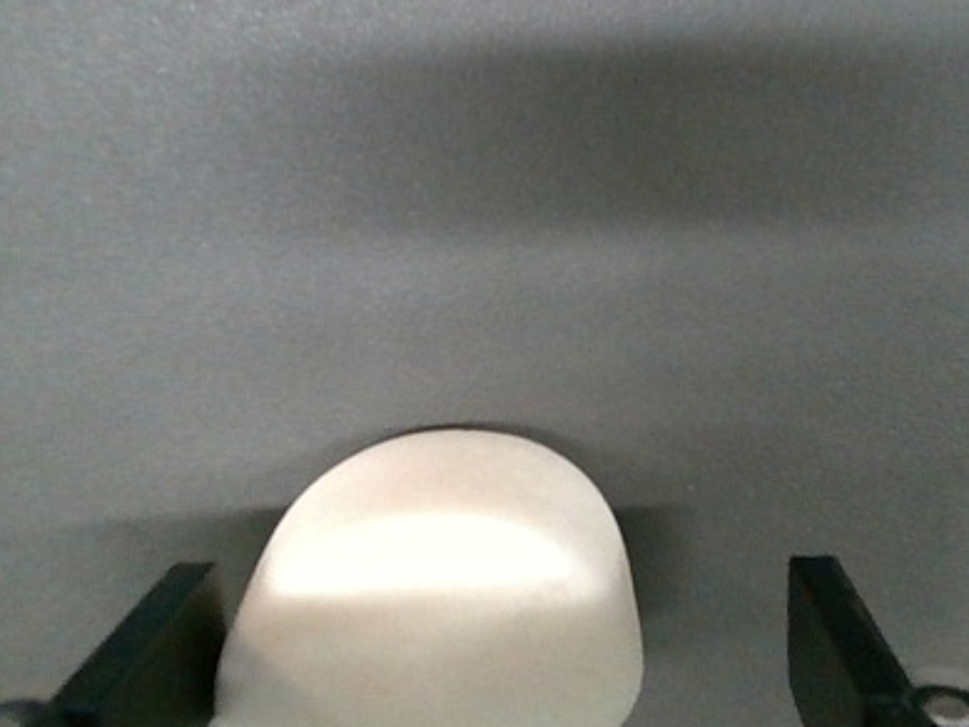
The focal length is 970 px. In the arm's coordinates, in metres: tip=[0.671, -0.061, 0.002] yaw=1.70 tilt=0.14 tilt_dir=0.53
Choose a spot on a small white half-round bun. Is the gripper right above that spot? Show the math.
Small white half-round bun: pixel (432, 616)
Where the gripper would land: (510, 622)
Offset right in the picture ≈ -0.010 m
Offset up in the picture ≈ 0.017 m
Picture right, in the arm's axes = (cos(yaw), sin(yaw)) = (cos(1.70), sin(1.70)) = (-0.129, 0.992)
Picture up, in the arm's axes = (-sin(yaw), cos(yaw)) = (-0.992, -0.129)
Move = offset right × picture right + offset up × picture up = -0.010 × (-0.129, 0.992) + 0.017 × (-0.992, -0.129) = (-0.016, -0.012) m
Target = tip + move = (0.671, -0.061) + (-0.016, -0.012) = (0.655, -0.073) m
Distance to move = √((-0.016)² + (-0.012)²) = 0.02000 m
Lined up (within 0.02 m)? 0.02000 ≥ 0.02, so no
